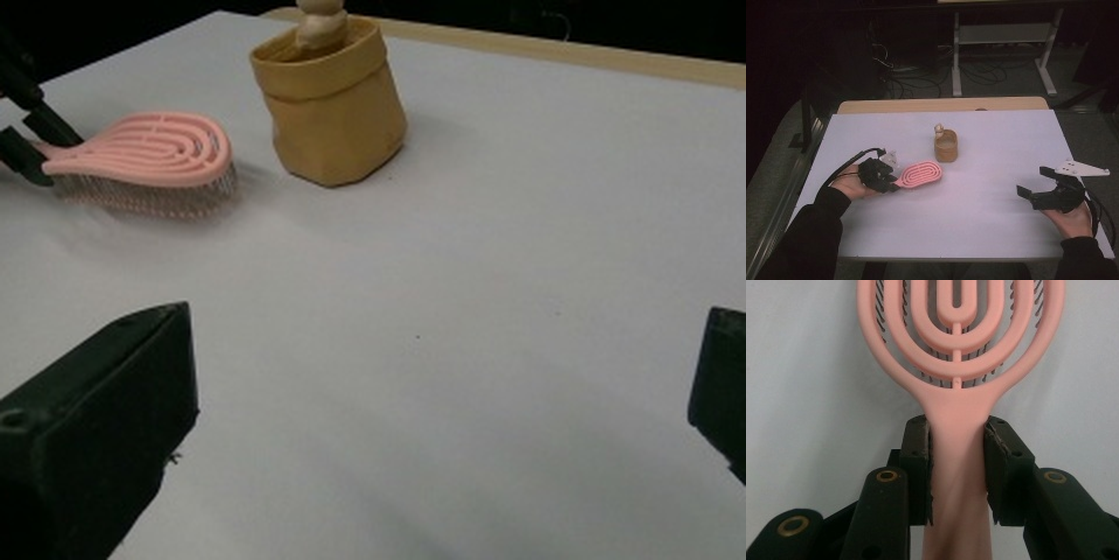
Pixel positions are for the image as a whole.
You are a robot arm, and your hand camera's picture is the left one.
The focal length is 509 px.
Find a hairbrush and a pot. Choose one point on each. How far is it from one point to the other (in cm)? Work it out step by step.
Hairbrush: at (148, 157), depth ≈ 29.8 cm
Pot: at (334, 106), depth ≈ 27.6 cm
Gap in the image plane ≈ 11.5 cm
Depth gap = 29.8 - 27.6 = 2.2 cm
Total distance = sqrt(gap in the image plane^2 + depth gap^2) = sqrt(11.5^2 + 2.2^2) = 11.7 cm
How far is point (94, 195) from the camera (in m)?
0.340
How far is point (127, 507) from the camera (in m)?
0.068
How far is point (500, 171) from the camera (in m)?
0.303
